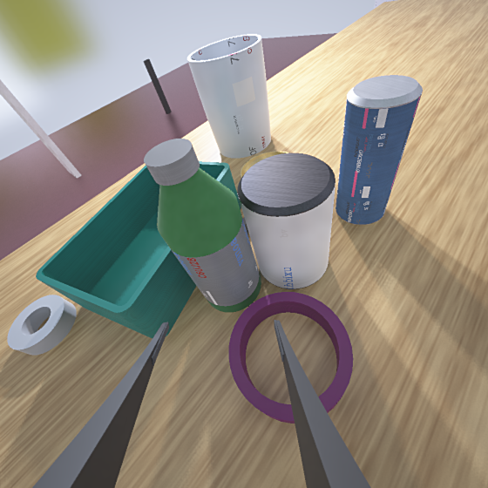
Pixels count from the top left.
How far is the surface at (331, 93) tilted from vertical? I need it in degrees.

90

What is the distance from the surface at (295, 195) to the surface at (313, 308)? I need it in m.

0.097

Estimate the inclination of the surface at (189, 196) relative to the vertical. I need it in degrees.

30

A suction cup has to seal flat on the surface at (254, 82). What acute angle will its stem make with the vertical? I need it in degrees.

89

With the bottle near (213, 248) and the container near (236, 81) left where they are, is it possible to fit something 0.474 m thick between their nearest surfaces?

no

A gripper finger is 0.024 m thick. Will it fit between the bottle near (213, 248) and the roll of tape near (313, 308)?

no

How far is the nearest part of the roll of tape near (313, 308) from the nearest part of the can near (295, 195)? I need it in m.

0.014

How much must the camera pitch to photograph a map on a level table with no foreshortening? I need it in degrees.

41

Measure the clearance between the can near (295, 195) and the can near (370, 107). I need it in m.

0.042

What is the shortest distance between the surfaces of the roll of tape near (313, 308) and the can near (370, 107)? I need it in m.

0.113

